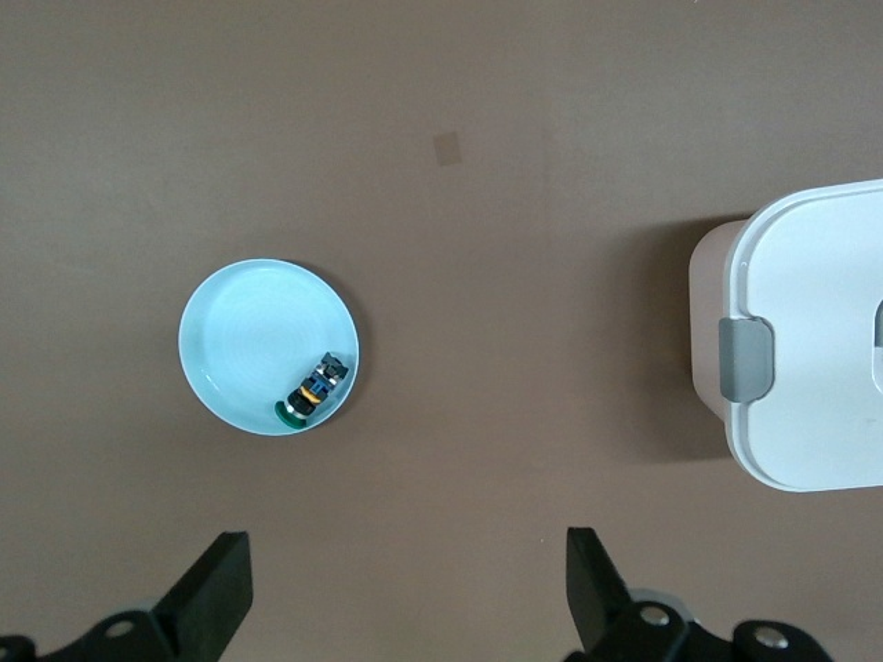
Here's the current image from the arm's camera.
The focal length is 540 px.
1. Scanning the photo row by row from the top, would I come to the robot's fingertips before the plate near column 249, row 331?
No
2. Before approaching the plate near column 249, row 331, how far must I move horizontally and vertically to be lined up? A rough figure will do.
20 cm left / 3 cm up
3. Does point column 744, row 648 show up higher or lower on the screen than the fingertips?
Lower
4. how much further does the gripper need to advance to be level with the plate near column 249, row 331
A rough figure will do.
40 cm
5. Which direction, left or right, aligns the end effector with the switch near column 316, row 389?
Left
